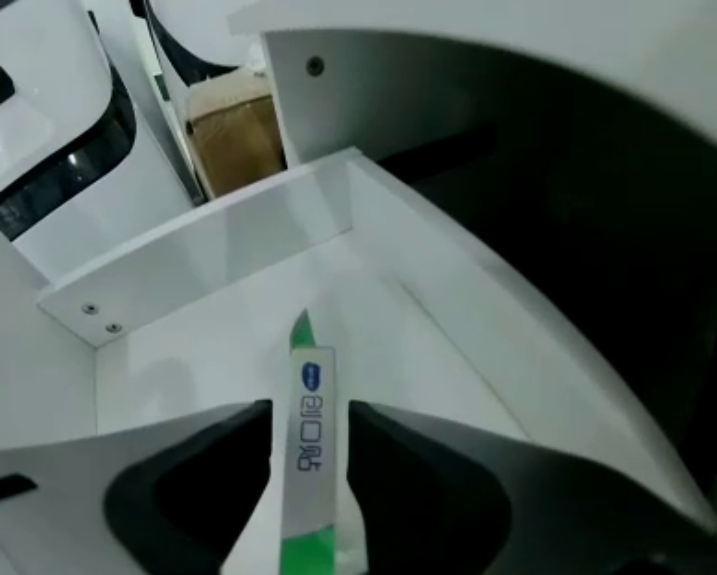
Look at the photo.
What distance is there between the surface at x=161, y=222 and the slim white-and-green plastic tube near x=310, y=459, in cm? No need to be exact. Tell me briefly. Looks like 71 centimeters.
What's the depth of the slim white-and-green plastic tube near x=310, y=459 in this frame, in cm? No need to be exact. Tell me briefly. 9 centimeters.
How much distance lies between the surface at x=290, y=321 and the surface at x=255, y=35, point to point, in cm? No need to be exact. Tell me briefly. 53 centimeters
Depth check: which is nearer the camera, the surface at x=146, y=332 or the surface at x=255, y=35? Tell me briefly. The surface at x=146, y=332, it seems.
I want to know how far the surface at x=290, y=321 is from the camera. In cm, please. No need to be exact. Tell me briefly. 22 centimeters or so.
